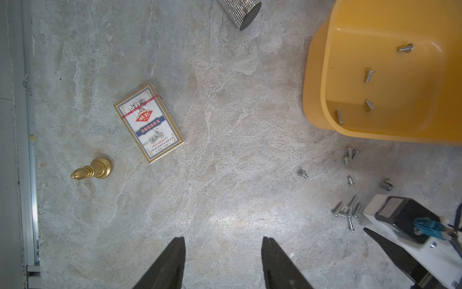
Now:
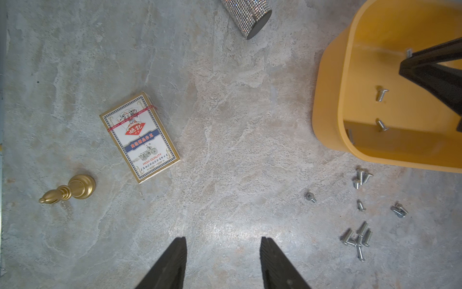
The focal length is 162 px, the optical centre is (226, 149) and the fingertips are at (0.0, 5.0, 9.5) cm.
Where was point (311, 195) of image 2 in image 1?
[303, 172]
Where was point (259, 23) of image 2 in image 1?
[250, 15]
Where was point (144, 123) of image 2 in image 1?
[151, 110]
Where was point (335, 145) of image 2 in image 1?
[324, 125]
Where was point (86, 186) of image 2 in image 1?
[105, 167]
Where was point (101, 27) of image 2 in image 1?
[110, 27]
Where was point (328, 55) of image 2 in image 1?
[315, 41]
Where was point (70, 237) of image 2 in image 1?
[94, 211]
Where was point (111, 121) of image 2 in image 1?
[123, 110]
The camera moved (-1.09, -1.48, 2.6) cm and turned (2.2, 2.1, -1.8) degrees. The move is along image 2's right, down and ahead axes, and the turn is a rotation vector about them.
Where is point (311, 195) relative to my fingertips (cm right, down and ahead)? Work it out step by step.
Match in image 1: (303, 172)
Lens distortion: small
Without the rotation = (303, 172) rotated by (-2.2, -2.1, 1.8) degrees = (295, 180)
Shift in x = 295 - 311 = -16 px
Pixels from centre = 295 - 226 = 69 px
Depth = (focal length * move right - pixels from centre * move ahead) / shift = (162 * (-1.09) - 69 * 2.6) / (-16) = (-176.58 - 179.4) / (-16) = -355.98 / (-16) = 22.2 cm
Right of the camera ~ 11.8 cm
Down from the camera ~ 5.9 cm
Offset = (right, down, depth) - fingertips = (11.8, 5.9, 22.2) - (0.0, 5.0, 9.5) = (11.8, 0.9, 12.7) cm
Between the fingers? no
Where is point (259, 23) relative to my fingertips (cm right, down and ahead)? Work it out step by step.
Match in image 1: (250, 15)
Lens distortion: small
Without the rotation = (250, 15) rotated by (-2.2, -2.1, 1.8) degrees = (247, 26)
Shift in x = 247 - 259 = -12 px
Pixels from centre = 247 - 226 = 21 px
Depth = (focal length * move right - pixels from centre * move ahead) / shift = (162 * (-1.09) - 21 * 2.6) / (-12) = (-176.58 - 54.6) / (-12) = -231.18 / (-12) = 19.3 cm
Right of the camera ~ 4.1 cm
Down from the camera ~ -14.1 cm
Offset = (right, down, depth) - fingertips = (4.1, -14.1, 19.3) - (0.0, 5.0, 9.5) = (4.1, -19.1, 9.8) cm
Between the fingers? no
